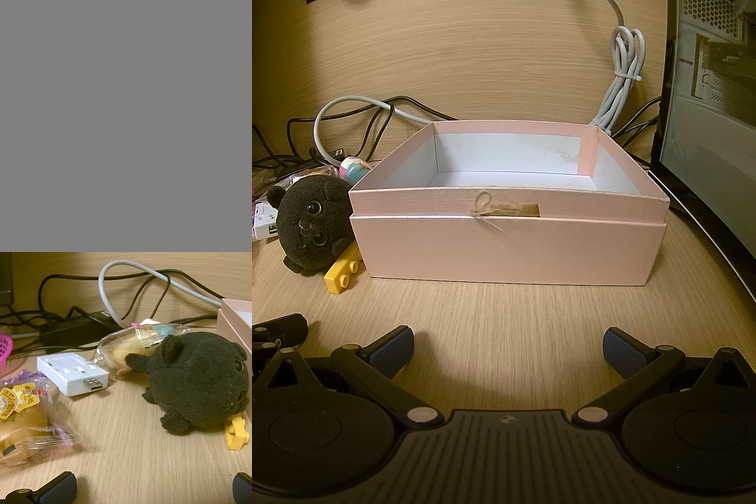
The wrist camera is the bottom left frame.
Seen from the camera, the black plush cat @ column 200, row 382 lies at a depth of 15.7 cm.
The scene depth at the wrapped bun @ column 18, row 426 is 16.4 cm.
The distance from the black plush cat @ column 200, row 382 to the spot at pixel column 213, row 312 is 27.4 cm.
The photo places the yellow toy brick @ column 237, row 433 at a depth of 16.4 cm.
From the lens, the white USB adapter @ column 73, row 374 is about 24.1 cm away.
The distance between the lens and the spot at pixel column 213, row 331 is 38.6 cm.
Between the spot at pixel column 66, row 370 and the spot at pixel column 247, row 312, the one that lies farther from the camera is the spot at pixel column 247, row 312.
